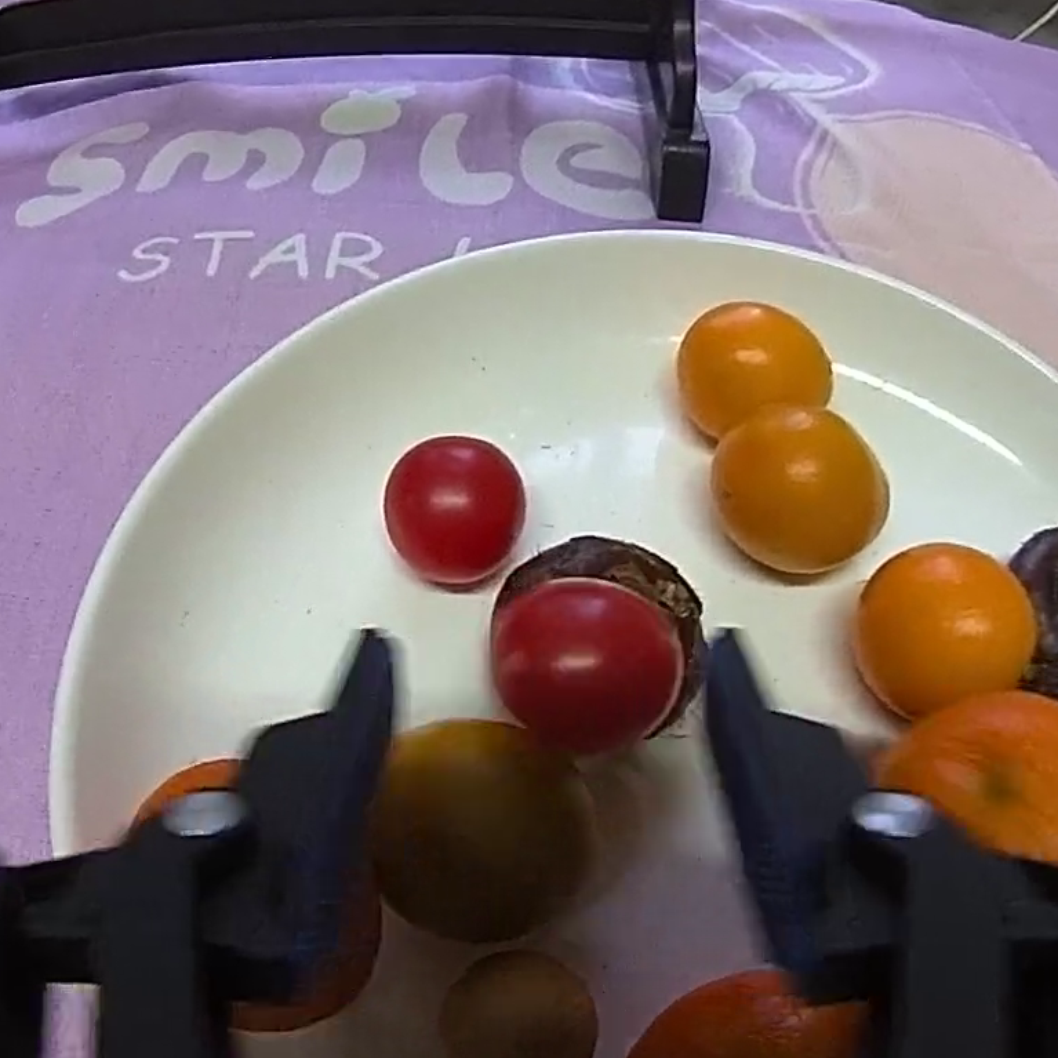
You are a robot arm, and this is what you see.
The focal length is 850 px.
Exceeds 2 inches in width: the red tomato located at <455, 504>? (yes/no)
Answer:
no
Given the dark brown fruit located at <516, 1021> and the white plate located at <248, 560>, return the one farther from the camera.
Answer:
It would be the white plate.
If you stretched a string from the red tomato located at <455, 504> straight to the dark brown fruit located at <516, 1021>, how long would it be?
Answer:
3.9 inches or so.
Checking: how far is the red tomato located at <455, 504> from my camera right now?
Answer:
Roughly 6.6 inches from the viewpoint.
